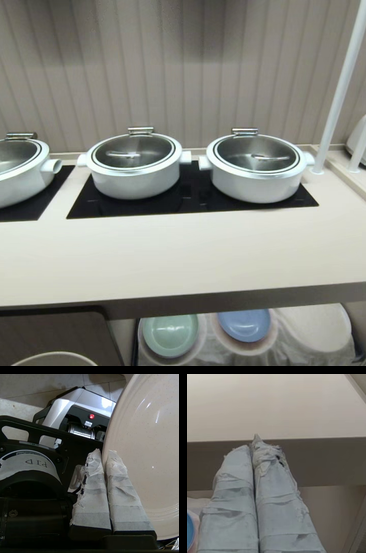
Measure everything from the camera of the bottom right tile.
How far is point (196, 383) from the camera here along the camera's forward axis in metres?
0.553

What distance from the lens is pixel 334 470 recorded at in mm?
514

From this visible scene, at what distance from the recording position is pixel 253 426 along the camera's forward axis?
470 millimetres

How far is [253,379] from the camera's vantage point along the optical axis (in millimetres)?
580

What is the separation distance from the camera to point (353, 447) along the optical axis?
1.602 ft

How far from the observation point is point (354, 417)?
1.691 feet

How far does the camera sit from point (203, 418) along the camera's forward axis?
0.474 m

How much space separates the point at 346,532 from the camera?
0.652 meters
